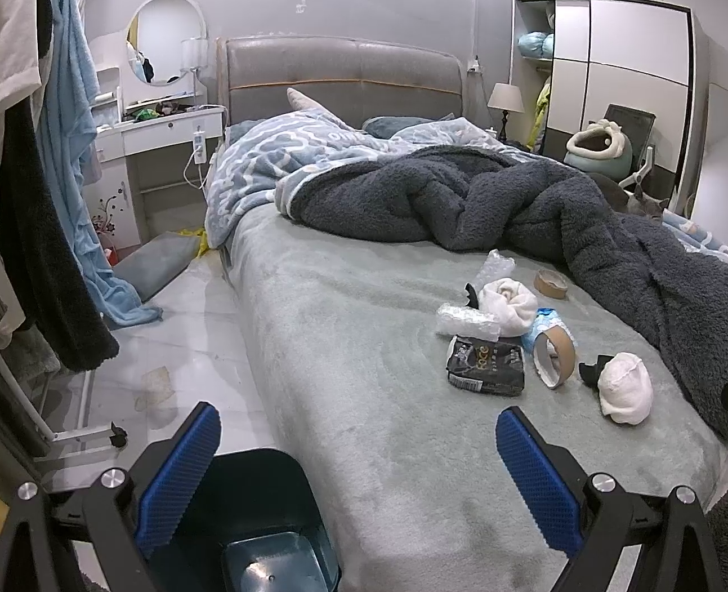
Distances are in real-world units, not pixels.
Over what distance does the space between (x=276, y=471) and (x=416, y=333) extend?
271 millimetres

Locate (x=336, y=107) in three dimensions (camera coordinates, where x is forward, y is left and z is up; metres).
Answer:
(1.657, 0.142, 1.014)

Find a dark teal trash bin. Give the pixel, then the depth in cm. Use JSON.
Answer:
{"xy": [269, 573], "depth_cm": 44.7}

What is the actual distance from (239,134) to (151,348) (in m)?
0.93

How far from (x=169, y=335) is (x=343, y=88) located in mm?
1496

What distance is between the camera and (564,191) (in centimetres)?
44.9

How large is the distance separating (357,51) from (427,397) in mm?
1963

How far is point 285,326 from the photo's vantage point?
0.42m

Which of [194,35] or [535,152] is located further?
[535,152]

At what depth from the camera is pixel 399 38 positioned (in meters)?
1.73

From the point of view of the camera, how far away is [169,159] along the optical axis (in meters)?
1.50

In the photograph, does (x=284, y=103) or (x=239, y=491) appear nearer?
(x=239, y=491)

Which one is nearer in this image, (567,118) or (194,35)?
(194,35)

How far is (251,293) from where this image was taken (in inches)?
22.62

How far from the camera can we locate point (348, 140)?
3.408 feet

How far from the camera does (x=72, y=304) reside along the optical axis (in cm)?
42.6

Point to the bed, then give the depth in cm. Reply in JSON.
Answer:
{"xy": [359, 342], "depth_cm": 35.5}

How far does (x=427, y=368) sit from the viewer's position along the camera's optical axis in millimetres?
316

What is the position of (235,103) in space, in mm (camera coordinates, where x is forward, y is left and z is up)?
(1421, 622, 947)
